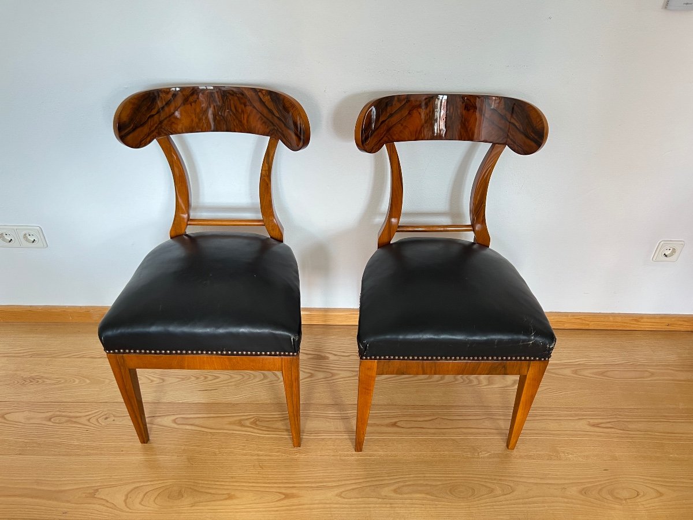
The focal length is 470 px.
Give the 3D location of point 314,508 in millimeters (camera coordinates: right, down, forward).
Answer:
(-82, 631, 1196)

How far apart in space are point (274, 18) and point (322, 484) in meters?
1.21

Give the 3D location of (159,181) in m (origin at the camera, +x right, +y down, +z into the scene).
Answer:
(-0.57, -0.24, 1.44)

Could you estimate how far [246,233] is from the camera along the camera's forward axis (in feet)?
4.51

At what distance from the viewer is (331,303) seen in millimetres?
1723

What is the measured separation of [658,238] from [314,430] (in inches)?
50.4

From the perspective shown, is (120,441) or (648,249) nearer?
(120,441)

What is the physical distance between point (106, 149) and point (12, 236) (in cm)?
51

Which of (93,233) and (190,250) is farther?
(93,233)

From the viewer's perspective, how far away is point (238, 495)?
3.99ft

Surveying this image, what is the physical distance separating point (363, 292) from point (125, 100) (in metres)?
0.78

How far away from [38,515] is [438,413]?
1094mm

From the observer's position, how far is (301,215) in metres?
1.51

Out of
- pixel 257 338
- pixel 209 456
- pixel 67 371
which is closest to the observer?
pixel 257 338

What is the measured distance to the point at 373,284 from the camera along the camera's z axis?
120 centimetres

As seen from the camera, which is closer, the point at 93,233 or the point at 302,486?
the point at 302,486

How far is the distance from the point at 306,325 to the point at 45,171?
99cm

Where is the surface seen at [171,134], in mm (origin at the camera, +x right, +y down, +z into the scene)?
(-468, -335, 1259)

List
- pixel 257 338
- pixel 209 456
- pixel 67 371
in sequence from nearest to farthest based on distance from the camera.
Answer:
1. pixel 257 338
2. pixel 209 456
3. pixel 67 371

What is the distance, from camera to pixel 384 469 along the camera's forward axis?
1284 millimetres

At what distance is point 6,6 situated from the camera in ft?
3.84

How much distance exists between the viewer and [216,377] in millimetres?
1544

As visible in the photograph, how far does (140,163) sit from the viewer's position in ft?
4.61
